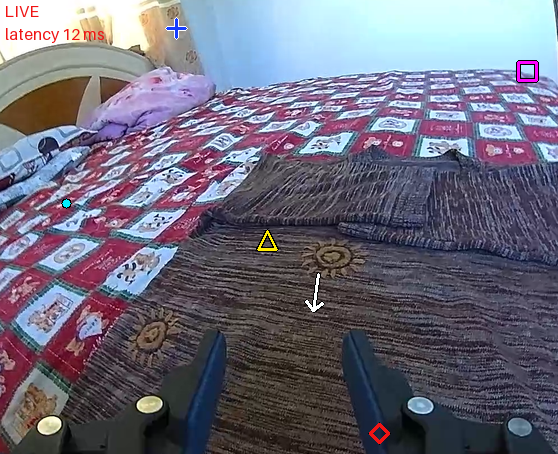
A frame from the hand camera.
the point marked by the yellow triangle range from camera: 12 inches
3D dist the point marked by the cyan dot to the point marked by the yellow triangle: 19 inches
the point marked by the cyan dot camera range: 22 inches
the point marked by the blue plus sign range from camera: 72 inches
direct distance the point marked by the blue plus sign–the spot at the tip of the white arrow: 86 inches
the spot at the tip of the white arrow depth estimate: 8 inches
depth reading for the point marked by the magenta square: 63 inches
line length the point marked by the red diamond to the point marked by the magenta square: 95 inches
